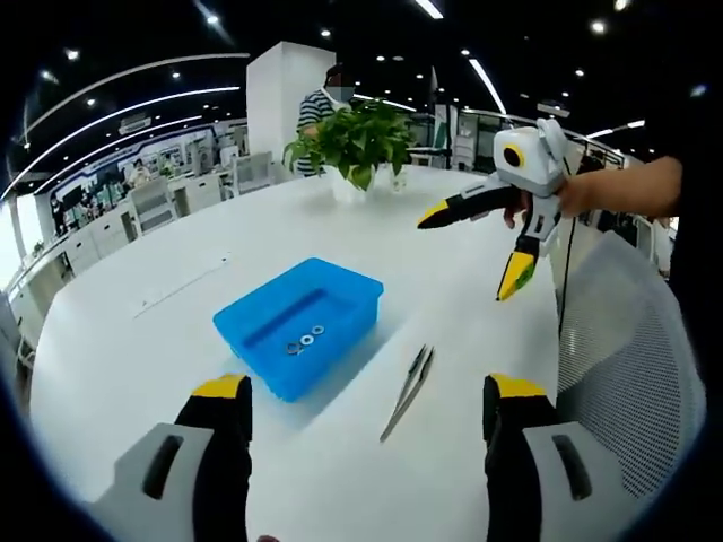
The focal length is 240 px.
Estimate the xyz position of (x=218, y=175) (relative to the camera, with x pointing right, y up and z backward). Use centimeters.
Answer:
(-160.0, 104.7, -206.5)

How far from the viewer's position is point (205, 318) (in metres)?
0.288

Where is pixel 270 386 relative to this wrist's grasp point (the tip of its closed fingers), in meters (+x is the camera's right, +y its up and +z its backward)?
(-0.086, -0.039, -0.060)

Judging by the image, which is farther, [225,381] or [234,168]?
[234,168]

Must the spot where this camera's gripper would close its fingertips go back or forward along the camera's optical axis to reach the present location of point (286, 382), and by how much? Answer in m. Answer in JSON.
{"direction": "forward", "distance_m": 0.063}

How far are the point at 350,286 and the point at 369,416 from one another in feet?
0.537

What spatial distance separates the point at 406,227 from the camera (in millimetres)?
574

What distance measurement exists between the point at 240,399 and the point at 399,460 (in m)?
0.147

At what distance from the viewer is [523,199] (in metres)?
0.223

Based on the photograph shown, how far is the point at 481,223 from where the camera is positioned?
622mm

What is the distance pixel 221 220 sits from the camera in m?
0.667

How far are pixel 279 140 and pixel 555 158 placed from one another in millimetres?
3182

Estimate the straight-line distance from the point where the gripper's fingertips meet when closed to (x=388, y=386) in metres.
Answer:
0.117

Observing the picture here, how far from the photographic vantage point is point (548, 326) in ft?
0.881

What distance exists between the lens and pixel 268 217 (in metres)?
0.660

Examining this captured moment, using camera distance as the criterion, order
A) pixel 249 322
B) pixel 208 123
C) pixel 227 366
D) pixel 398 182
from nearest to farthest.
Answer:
pixel 227 366 → pixel 249 322 → pixel 398 182 → pixel 208 123

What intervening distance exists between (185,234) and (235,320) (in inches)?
22.70

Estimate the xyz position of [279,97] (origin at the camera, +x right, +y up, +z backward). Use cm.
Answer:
(-110.5, 221.8, -228.2)

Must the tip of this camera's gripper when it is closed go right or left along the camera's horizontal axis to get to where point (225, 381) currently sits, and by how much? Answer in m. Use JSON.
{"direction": "left", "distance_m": 0.068}

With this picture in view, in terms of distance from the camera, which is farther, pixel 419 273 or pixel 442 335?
pixel 419 273

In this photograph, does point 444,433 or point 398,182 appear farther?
point 398,182

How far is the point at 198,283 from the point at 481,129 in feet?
21.085

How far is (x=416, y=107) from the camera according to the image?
4338 mm

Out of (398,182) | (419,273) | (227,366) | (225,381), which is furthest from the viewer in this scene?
(398,182)

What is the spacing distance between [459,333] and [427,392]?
0.314ft

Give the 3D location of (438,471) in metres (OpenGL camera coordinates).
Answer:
(0.059, -0.163, -0.138)

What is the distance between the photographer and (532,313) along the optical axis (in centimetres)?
29.6
